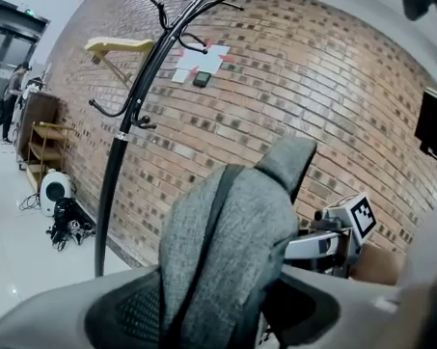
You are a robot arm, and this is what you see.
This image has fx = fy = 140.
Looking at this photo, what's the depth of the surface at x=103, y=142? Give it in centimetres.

101.7 cm

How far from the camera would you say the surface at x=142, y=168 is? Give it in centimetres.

89.1 cm

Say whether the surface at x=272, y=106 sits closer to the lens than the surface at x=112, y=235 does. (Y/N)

Y

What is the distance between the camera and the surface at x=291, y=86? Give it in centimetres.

67.8 cm

